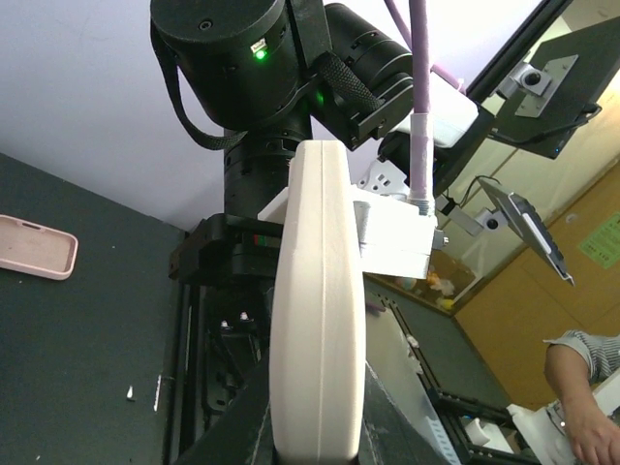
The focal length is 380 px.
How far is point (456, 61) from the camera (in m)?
0.70
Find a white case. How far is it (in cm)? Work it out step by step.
Position in the image: (318, 320)
Edges: (273, 301), (363, 304)
Size in the image = sqrt((363 - 273)^2 + (304 - 301)^2) = 90 px
Actual size: about 1.5 cm
Distance = focal length * actual size / size in the image = 380 * 1.5 / 90 = 6.3 cm
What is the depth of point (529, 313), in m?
3.52
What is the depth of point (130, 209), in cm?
63.6
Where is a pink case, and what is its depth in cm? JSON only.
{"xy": [37, 260], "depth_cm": 44.3}
